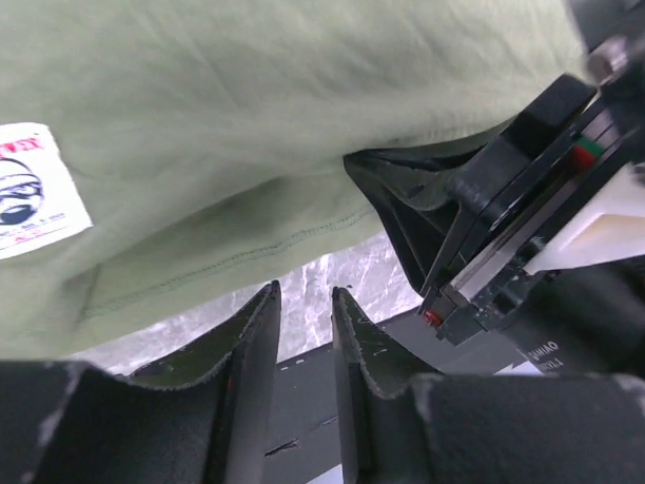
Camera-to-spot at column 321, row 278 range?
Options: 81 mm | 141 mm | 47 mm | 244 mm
244 mm
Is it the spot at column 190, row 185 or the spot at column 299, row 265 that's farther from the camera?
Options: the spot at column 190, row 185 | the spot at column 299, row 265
the spot at column 299, row 265
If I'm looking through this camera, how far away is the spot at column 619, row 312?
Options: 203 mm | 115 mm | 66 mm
115 mm
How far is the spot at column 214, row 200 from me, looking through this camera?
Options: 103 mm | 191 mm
191 mm
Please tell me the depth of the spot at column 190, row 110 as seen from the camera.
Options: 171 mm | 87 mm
171 mm
